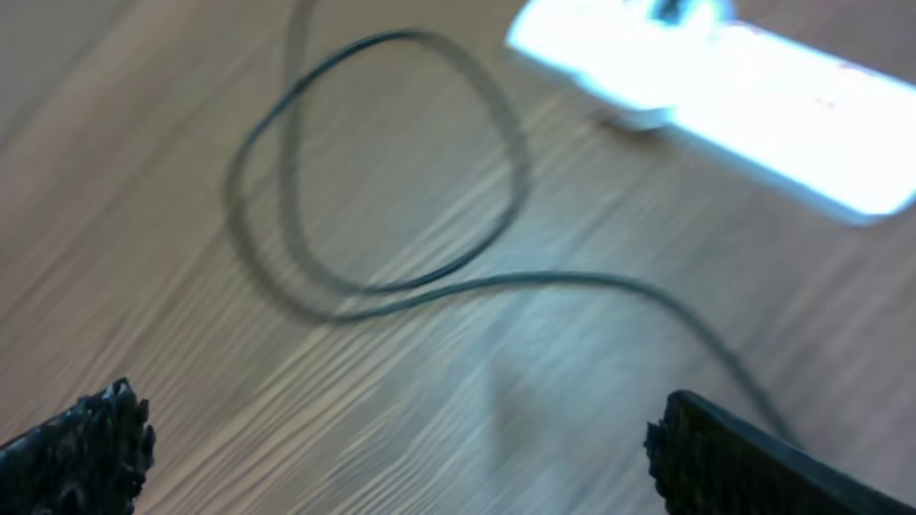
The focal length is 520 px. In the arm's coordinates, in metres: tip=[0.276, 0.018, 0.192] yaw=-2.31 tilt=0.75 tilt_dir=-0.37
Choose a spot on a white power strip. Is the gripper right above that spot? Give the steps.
White power strip: at (817, 121)
Going straight down, the gripper lands at: (531, 382)
Gap right in the image ≈ 0.143 m
Gap up in the image ≈ 0.122 m
Image right, in the arm's axes = (cos(yaw), sin(yaw)) = (cos(-2.31), sin(-2.31)) = (-0.674, -0.739)
Image up, in the arm's axes = (-sin(yaw), cos(yaw)) = (0.739, -0.674)
Move = gap right · image right + gap up · image up = 0.143 · (-0.674, -0.739) + 0.122 · (0.739, -0.674) = (-0.006, -0.188) m
Target = tip + move = (0.276, 0.018) + (-0.006, -0.188) = (0.270, -0.170) m
Length of the move = √((-0.006)² + (-0.188)²) = 0.188 m
Lined up (within 0.02 m)? 0.188 ≥ 0.02, so no
